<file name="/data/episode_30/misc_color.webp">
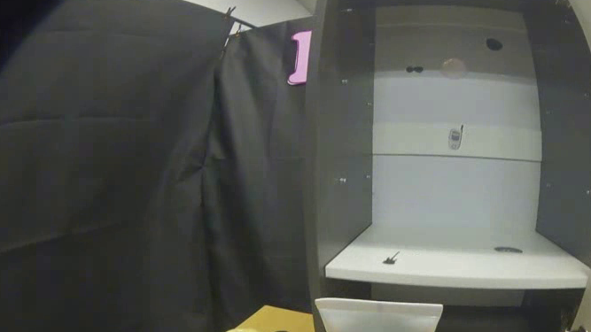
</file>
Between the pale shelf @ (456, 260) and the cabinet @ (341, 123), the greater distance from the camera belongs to the cabinet.
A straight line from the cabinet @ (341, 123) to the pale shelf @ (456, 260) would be 263 mm long.
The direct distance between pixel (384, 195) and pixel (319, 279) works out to 277 mm.
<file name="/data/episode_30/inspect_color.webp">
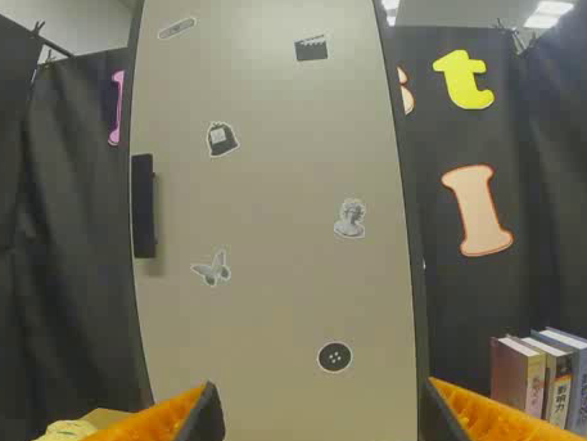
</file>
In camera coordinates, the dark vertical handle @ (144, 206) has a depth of 473 mm.
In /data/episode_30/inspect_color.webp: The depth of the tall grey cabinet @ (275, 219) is 473 mm.
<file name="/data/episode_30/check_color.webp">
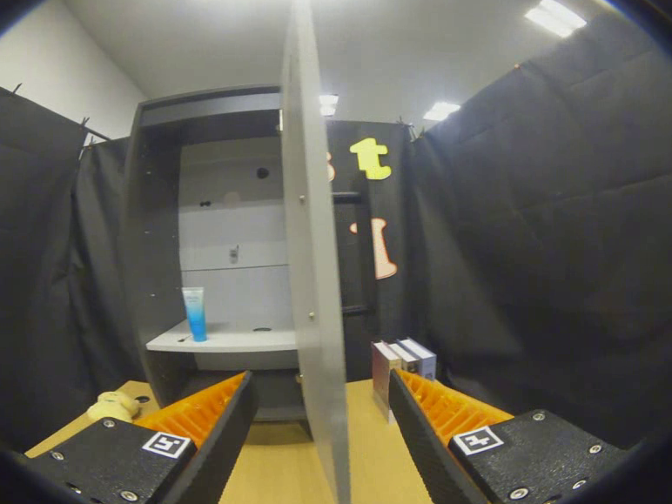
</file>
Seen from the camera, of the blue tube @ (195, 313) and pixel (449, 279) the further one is pixel (449, 279).
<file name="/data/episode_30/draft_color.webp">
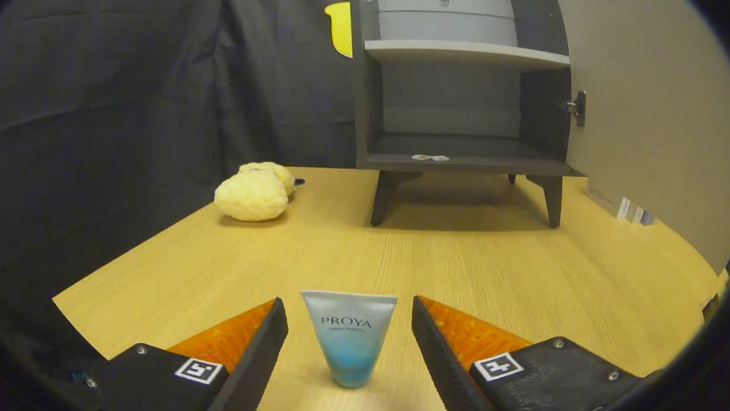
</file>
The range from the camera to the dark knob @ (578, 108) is 295 mm.
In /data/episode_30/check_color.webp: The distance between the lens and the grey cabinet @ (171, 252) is 681 mm.
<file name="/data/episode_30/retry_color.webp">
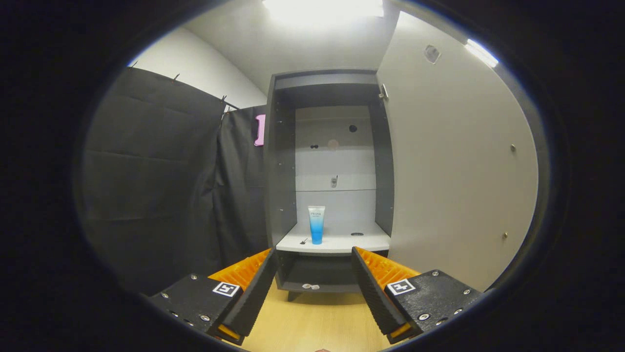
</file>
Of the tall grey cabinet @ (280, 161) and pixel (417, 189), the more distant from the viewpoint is the tall grey cabinet @ (280, 161).
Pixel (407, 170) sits 306 mm from the camera.
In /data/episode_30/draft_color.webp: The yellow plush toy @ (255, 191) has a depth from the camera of 469 mm.
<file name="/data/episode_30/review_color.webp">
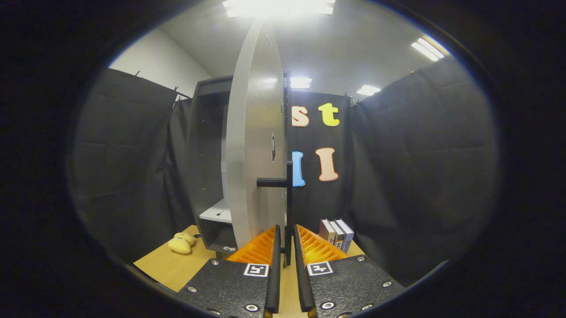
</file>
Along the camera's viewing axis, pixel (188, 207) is 838 mm out.
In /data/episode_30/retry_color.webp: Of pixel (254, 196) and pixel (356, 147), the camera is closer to pixel (356, 147).
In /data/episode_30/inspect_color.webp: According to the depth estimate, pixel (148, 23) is 512 mm from the camera.
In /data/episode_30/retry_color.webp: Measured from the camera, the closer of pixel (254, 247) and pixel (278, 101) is pixel (278, 101).
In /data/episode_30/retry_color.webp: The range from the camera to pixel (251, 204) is 905 mm.
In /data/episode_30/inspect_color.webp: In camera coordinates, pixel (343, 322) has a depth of 450 mm.
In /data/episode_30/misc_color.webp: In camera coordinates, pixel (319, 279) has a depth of 309 mm.
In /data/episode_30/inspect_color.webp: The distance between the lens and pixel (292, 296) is 459 mm.
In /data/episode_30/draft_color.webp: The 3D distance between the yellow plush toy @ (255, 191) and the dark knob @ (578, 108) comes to 578 mm.
